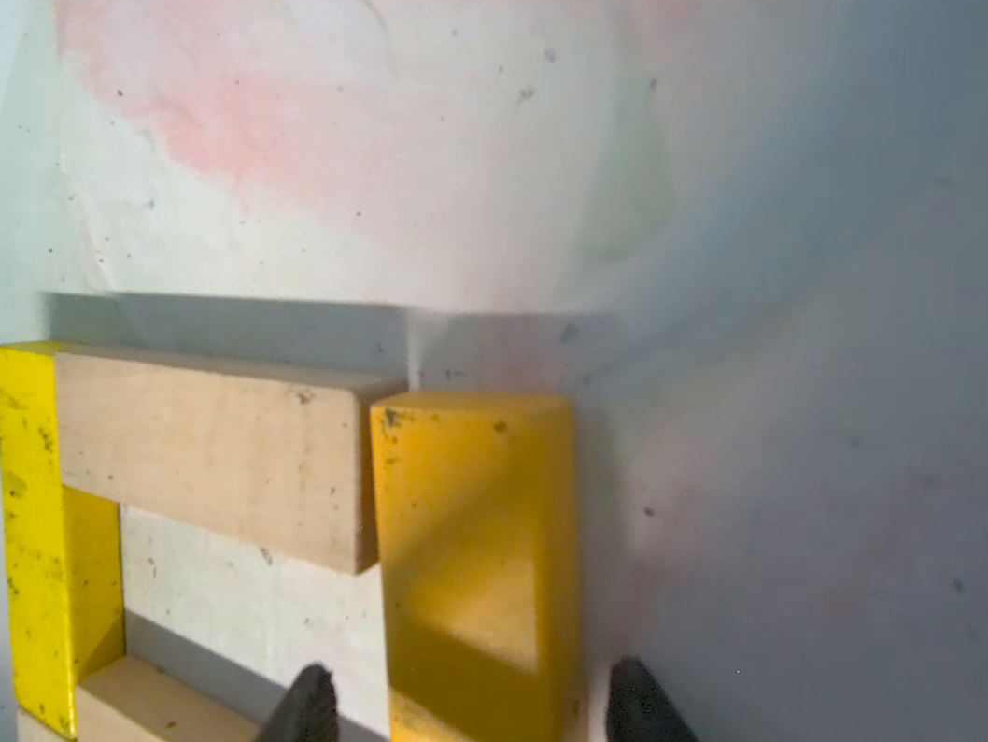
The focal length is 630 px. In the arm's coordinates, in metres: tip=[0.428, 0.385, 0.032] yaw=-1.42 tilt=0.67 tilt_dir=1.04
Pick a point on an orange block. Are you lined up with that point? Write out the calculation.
Orange block: pixel (473, 525)
Spot straight below the gripper: (458, 686)
Offset right in the image ≈ 0.006 m
Offset up in the image ≈ 0.025 m
Image right, in the arm's axes = (cos(yaw), sin(yaw)) = (cos(-1.42), sin(-1.42)) = (0.150, -0.989)
Image up, in the arm's axes = (-sin(yaw), cos(yaw)) = (0.989, 0.150)
Move = offset right × image right + offset up × image up = 0.006 × (0.150, -0.989) + 0.025 × (0.989, 0.150) = (0.026, -0.002) m
Target = tip + move = (0.428, 0.385) + (0.026, -0.002) = (0.454, 0.383) m
Distance to move = √(0.026² + (-0.002)²) = 0.026 m
Lined up (within 0.02 m)? 0.026 ≥ 0.02, so no
